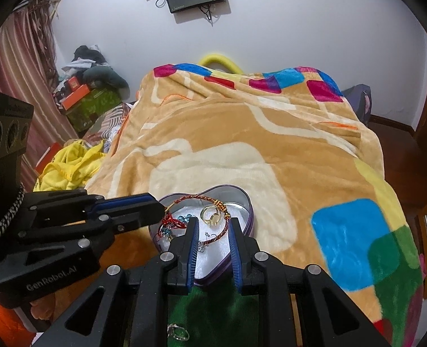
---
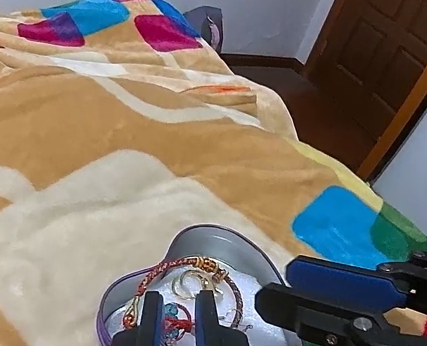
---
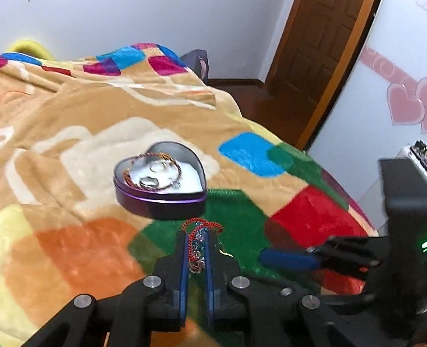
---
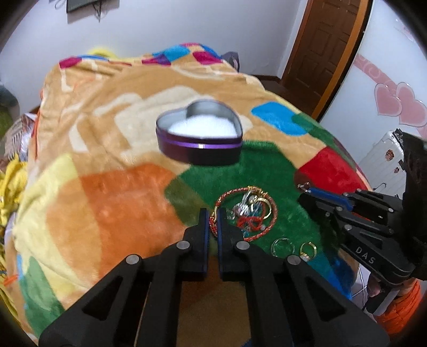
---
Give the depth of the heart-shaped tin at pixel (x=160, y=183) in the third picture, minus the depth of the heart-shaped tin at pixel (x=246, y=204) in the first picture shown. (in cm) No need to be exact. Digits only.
8
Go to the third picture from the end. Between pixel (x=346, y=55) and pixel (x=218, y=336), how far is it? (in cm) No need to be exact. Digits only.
209
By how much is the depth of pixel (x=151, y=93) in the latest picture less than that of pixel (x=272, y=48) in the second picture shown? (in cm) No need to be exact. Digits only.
177
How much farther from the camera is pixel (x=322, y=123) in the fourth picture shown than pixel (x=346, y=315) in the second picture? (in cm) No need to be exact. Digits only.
90
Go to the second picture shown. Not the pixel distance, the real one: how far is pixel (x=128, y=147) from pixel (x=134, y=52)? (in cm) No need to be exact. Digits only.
38
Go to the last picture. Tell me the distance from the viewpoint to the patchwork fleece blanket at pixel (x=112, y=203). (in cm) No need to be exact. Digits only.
11
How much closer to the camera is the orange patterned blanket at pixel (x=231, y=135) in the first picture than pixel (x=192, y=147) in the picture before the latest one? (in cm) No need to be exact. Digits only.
7
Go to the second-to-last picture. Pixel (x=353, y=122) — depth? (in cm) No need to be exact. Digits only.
101
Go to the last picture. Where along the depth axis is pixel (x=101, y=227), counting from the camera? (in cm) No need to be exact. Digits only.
9
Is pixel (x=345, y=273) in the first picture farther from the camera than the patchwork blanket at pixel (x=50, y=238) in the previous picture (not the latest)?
No
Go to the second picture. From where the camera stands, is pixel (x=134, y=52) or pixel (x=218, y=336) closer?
pixel (x=218, y=336)
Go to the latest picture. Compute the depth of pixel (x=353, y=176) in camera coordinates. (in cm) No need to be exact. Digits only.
20
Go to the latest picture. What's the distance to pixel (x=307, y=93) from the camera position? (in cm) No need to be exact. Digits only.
154
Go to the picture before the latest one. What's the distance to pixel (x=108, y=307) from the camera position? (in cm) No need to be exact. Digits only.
6
